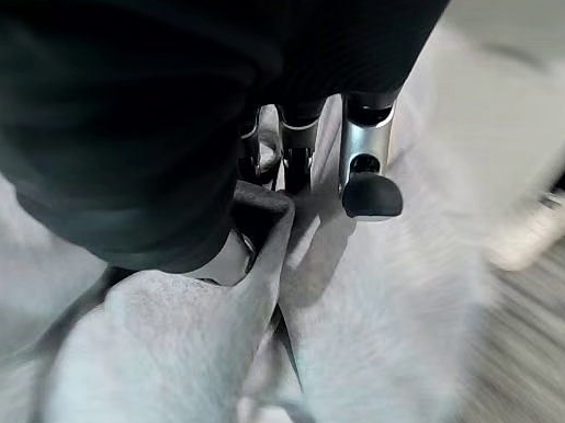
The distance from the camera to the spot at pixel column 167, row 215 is 2.6 inches.
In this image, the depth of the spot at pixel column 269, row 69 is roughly 2.6 inches.
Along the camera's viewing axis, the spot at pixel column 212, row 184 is 2.8 inches out.
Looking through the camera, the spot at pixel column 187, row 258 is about 3.5 inches away.
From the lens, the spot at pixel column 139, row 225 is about 2.6 inches away.
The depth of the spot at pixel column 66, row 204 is 2.3 inches.
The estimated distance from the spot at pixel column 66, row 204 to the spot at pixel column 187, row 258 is 1.4 inches.
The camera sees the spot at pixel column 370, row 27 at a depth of 2.7 inches.
